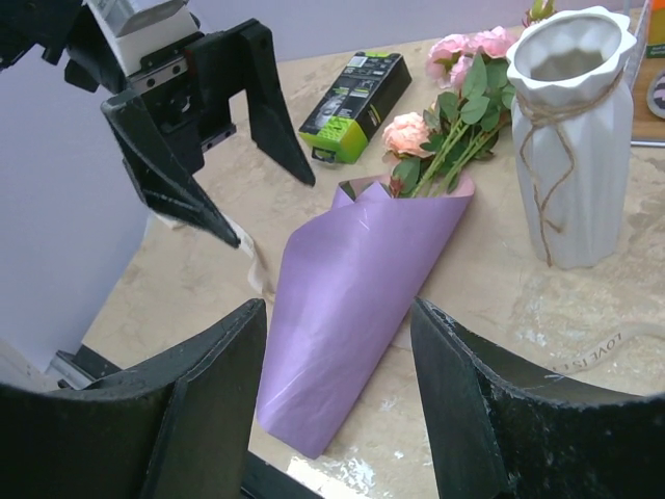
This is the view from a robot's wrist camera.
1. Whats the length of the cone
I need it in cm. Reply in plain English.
End to end, the cone spans about 26.4 cm.
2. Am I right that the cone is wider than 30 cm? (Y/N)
N.
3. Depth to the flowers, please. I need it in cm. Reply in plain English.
The estimated depth of the flowers from the camera is 52.9 cm.
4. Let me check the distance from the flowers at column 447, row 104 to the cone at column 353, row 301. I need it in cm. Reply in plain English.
The distance of the flowers from the cone is about 29.4 cm.
